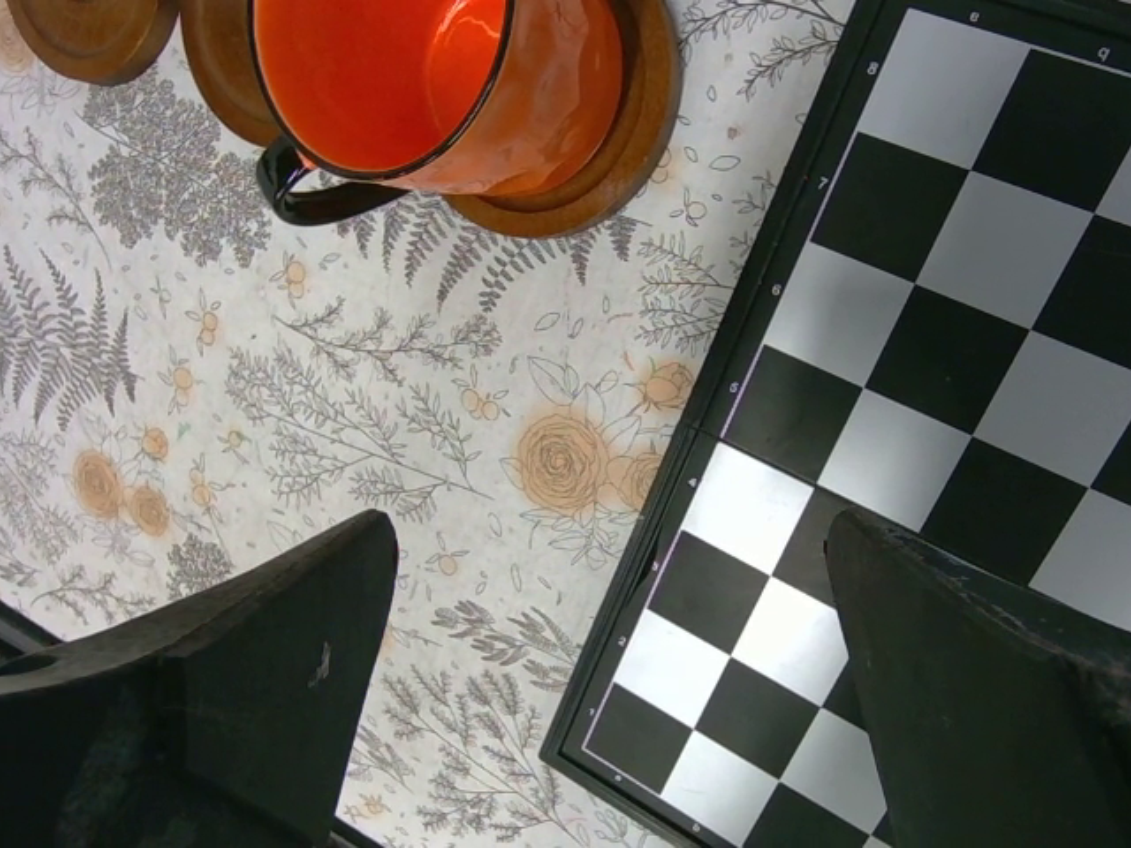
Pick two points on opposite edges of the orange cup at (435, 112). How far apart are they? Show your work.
True size ~ 10.5 cm
Edges: (273, 112), (615, 112)
Size in the image = 615 - 273 = 342 px
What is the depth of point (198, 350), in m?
0.377
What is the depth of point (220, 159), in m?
0.351
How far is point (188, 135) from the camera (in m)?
0.355
